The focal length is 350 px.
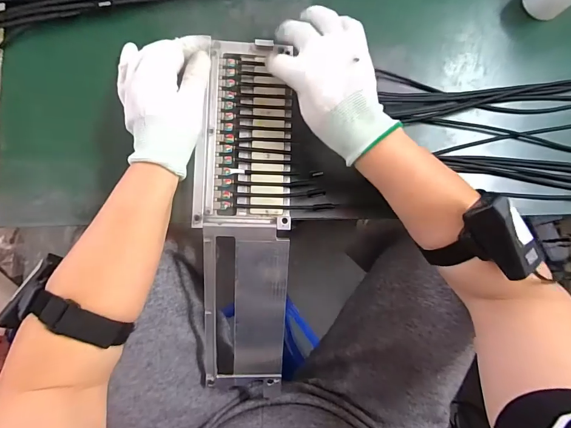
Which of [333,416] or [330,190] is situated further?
[333,416]

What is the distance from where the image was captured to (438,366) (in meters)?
0.40

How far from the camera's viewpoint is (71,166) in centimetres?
35.3

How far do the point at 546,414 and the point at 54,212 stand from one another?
441mm

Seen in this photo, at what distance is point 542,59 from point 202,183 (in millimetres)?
429

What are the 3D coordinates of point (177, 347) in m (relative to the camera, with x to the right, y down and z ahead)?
(-0.120, 0.148, 0.388)

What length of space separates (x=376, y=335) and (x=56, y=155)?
1.332 feet

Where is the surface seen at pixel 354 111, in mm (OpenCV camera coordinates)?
(62, -92, 313)

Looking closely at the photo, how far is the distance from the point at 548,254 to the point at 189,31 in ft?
4.50

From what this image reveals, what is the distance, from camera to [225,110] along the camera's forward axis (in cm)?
37.1

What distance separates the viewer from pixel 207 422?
41.5 cm

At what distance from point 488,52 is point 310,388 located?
0.48 metres

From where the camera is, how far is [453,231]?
0.31 m

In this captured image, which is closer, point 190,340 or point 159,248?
point 159,248

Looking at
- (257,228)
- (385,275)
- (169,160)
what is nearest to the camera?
(169,160)

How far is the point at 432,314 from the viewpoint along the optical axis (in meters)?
0.39

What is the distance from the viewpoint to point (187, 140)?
1.086 feet

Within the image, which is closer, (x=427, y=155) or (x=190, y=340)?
(x=427, y=155)

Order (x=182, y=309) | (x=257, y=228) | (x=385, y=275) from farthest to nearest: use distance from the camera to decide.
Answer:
(x=385, y=275)
(x=182, y=309)
(x=257, y=228)

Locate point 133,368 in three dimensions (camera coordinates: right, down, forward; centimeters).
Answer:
(-16.0, 16.4, 37.0)

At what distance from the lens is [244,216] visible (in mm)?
365

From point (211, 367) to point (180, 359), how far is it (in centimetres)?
3.7

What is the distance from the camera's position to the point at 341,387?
446mm
